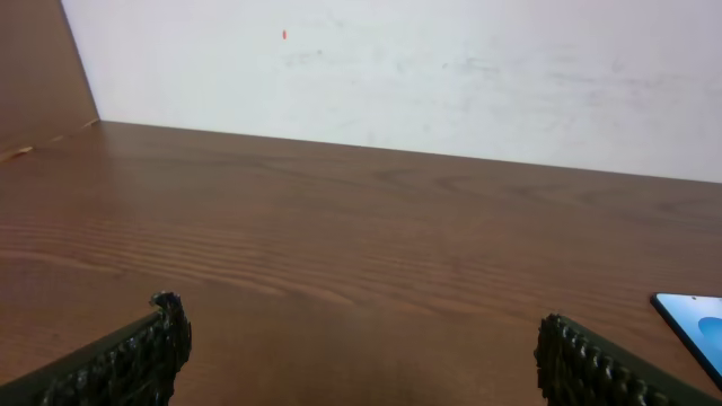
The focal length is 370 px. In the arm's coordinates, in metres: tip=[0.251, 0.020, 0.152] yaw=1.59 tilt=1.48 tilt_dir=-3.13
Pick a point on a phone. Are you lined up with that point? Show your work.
Phone: pixel (690, 314)
Spot straight below the gripper: below the image
Offset right in the image ~ 0.301 m
Offset up in the image ~ 0.161 m
Image right, in the arm's axes = (cos(yaw), sin(yaw)) = (cos(1.59), sin(1.59)) = (-0.019, 1.000)
Image up, in the arm's axes = (-sin(yaw), cos(yaw)) = (-1.000, -0.019)
Move = offset right * image right + offset up * image up = 0.301 * (-0.019, 1.000) + 0.161 * (-1.000, -0.019) = (-0.167, 0.298) m
Target = tip + move = (0.251, 0.020) + (-0.167, 0.298) = (0.084, 0.318) m
Distance to move = sqrt((-0.167)**2 + 0.298**2) = 0.342 m
Lined up (within 0.02 m)? 0.342 >= 0.02, so no
